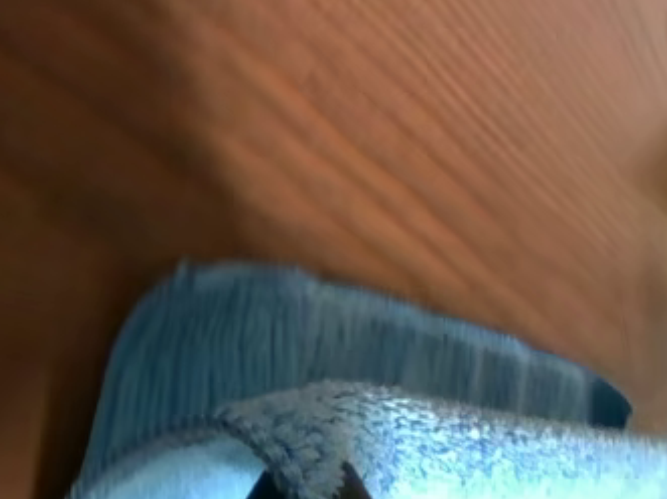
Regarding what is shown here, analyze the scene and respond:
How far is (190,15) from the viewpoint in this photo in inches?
5.61

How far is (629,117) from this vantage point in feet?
1.27

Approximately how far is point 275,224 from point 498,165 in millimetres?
126

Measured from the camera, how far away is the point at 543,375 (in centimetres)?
27.5

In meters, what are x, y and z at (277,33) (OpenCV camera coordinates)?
(-0.014, -0.054, 0.163)

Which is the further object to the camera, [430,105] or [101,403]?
[430,105]

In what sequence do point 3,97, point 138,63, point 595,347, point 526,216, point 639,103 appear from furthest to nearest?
point 639,103 > point 595,347 > point 526,216 > point 138,63 > point 3,97

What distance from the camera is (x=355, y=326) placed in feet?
0.60

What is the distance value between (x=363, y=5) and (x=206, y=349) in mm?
110

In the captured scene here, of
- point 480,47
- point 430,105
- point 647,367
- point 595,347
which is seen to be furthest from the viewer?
point 647,367

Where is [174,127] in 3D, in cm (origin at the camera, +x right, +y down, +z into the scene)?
(-3.4, -2.6, 14.0)

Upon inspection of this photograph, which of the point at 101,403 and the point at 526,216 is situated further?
the point at 526,216

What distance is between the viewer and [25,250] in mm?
115

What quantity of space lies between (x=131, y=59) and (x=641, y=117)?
1.178ft

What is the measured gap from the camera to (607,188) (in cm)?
36.0

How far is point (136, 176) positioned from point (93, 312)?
0.03 meters

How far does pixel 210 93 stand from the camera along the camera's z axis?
14.7 centimetres

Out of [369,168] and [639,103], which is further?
[639,103]

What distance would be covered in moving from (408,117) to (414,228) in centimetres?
3.5

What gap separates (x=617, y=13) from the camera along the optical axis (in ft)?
1.20

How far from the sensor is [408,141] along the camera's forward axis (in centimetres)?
20.9

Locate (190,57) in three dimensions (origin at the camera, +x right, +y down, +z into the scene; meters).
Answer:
(-0.031, -0.042, 0.143)

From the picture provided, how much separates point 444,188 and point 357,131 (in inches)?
2.00
